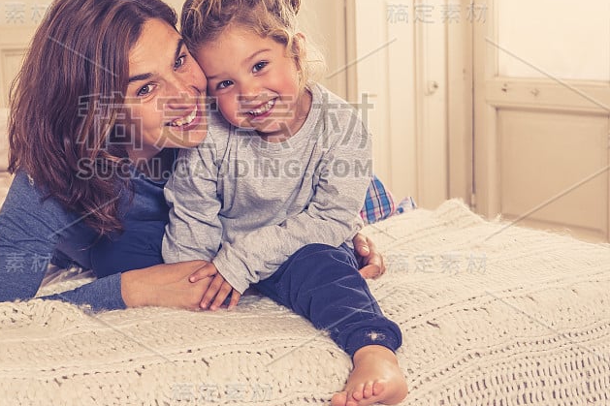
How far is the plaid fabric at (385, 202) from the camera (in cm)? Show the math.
Endpoints: (362, 206), (415, 206)
Real size ≈ 11.9 cm
Size in the image = 415 - 362 = 53 px
Focal length ≈ 780 px
Distance = focal length · real size / size in the image = 780 · 11.9 / 53 = 175.1 cm
